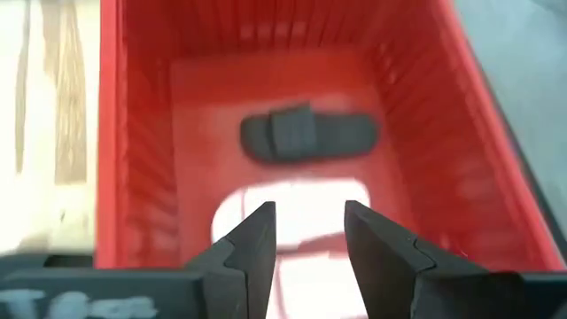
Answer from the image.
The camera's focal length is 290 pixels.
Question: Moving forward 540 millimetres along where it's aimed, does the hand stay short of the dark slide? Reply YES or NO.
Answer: NO

